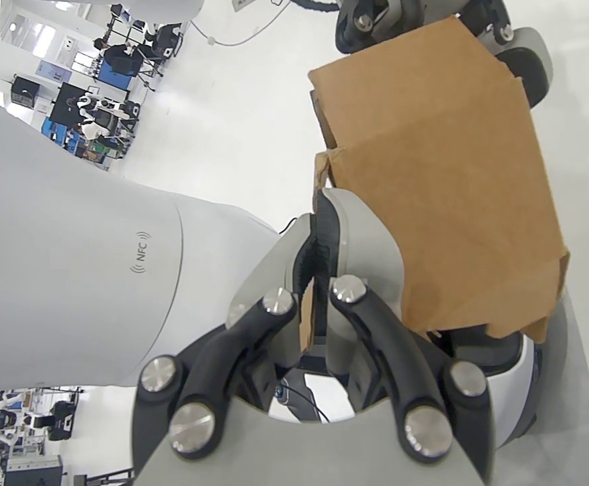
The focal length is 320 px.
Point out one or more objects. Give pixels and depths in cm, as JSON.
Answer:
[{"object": "carton", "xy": [444, 175], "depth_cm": 11.9}]

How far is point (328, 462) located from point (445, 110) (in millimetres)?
118

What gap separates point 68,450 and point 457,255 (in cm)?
497.9

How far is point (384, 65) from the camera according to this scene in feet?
0.399

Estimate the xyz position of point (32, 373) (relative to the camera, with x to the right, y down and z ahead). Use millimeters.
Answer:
(-203, 103, 255)

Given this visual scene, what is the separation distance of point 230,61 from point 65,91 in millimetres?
2958

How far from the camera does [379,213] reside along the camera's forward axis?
121mm

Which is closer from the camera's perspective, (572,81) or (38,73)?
(572,81)

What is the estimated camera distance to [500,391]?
0.527 meters

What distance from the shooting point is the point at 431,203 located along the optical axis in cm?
12.0

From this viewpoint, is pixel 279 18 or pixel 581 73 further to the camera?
pixel 279 18

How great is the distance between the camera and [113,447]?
2880 millimetres

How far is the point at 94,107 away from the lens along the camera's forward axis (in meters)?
4.301

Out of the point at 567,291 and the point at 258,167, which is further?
the point at 258,167

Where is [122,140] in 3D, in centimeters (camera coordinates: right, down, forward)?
(-244.9, -147.2, 455.8)

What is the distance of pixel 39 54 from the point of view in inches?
182.72

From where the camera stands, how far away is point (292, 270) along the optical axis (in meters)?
0.102

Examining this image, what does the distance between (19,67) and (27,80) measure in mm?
255
